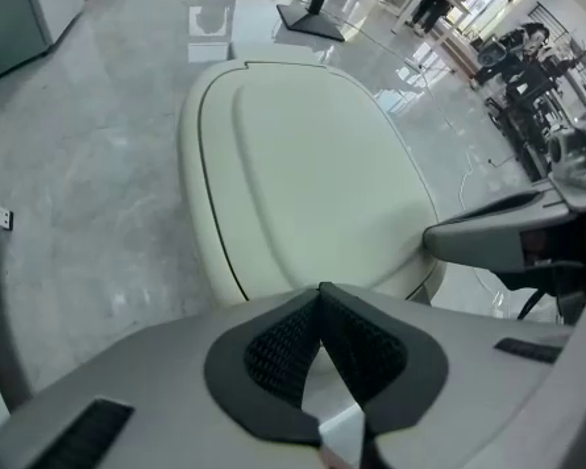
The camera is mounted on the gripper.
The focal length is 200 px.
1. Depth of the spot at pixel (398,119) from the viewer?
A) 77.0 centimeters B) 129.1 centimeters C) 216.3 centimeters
A
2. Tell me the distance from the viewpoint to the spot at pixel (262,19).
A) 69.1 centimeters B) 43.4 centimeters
A
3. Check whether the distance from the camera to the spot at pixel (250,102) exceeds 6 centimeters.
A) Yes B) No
A
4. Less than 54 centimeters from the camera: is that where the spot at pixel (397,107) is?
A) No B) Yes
A
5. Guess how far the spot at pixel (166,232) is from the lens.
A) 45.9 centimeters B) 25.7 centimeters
A
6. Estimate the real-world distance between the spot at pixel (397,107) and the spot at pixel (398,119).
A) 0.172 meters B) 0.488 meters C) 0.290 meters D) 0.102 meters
D
